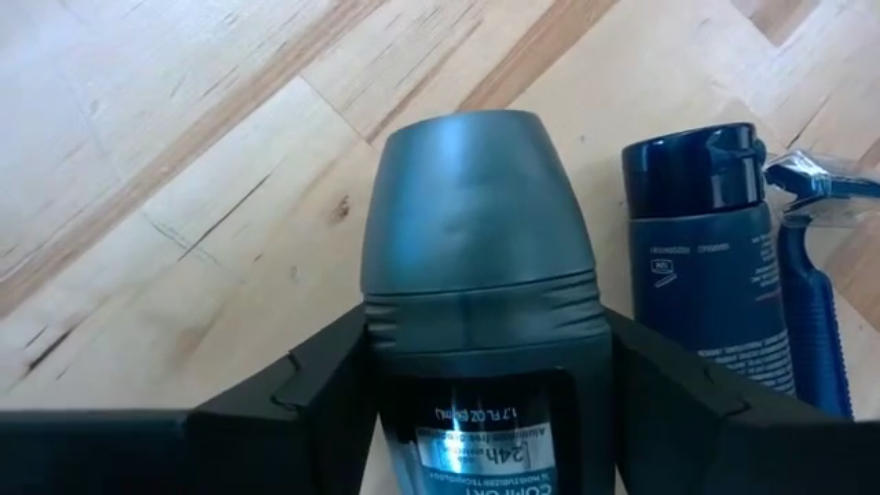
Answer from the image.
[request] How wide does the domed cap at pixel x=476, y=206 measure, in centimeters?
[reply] ~3.9 cm
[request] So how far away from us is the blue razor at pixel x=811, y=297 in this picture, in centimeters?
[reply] ~11.4 cm
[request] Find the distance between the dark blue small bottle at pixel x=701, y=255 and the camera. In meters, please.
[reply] ~0.092 m
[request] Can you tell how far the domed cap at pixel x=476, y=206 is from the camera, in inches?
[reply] ~3.0 in
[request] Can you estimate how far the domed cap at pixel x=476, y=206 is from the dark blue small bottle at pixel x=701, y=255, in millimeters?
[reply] ~51 mm
